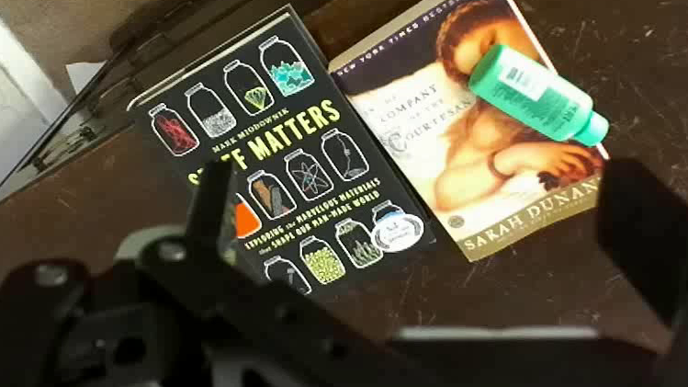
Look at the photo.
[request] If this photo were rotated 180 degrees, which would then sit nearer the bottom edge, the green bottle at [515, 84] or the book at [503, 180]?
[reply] The green bottle.
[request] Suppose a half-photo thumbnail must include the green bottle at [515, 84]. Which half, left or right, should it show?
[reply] Right.
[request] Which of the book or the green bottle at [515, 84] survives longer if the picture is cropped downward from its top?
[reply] The book.
